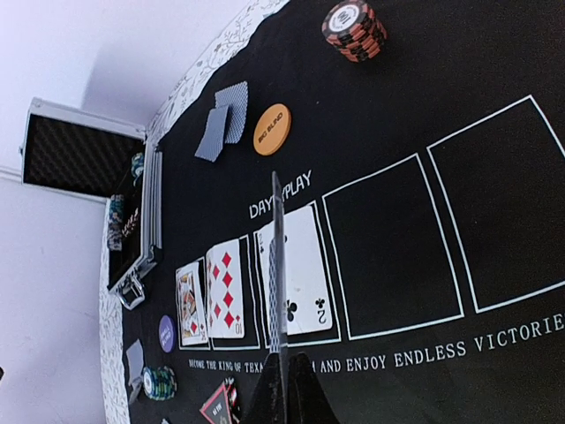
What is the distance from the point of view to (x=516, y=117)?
0.392 feet

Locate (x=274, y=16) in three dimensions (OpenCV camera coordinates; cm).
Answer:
(-1.2, -23.4, 31.2)

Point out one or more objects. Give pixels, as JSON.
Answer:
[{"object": "playing card", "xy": [272, 275]}]

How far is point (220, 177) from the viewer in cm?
30.9

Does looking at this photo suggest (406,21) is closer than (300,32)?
Yes

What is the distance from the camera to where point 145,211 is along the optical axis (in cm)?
39.3

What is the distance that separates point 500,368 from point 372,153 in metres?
0.14

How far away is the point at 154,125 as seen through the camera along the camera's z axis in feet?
1.84

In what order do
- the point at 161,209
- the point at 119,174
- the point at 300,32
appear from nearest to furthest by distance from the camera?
the point at 300,32 → the point at 161,209 → the point at 119,174

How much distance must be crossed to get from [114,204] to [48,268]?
1.255ft

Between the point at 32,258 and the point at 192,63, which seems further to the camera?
the point at 32,258

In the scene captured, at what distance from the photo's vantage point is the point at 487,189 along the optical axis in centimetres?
12.8

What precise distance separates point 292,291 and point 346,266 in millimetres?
44

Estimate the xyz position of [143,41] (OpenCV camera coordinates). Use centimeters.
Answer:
(-23.7, -28.4, 41.5)

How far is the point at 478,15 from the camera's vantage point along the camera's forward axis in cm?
13.9

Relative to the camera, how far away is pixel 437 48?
159mm

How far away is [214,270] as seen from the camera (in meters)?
0.27

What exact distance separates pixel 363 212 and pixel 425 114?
7.2cm
